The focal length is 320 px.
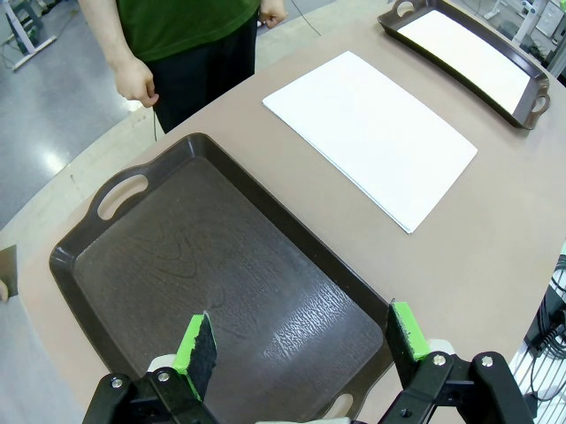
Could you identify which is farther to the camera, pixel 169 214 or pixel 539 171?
pixel 539 171

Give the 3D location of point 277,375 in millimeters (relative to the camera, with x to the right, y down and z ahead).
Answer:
(-7, 177, 324)

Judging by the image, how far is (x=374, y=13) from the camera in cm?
60.4

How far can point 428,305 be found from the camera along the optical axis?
1.195 ft

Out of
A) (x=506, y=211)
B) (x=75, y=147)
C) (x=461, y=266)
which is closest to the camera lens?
(x=461, y=266)

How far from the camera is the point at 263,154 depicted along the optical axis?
444mm

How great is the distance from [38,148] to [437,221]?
202.7cm

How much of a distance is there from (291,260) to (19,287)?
408mm

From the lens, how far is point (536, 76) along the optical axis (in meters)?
0.553

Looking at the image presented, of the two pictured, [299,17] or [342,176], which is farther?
[299,17]

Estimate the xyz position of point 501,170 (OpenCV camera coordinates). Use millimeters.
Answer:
(372, -78, 451)

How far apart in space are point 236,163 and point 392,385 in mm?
340

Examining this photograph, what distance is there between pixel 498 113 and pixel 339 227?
423 mm

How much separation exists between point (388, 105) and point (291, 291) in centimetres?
34.2

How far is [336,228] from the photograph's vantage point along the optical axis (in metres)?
0.402

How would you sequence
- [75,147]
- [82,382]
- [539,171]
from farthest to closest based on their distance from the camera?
[75,147] > [539,171] > [82,382]

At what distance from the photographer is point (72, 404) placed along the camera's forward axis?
97.0 centimetres

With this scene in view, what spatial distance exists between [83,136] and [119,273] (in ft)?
5.127

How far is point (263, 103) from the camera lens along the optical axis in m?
0.483

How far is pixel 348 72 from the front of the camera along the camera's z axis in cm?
51.8

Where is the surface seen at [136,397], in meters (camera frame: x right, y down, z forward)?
(-0.045, 0.056, 0.080)

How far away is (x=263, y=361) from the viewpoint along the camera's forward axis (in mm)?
330
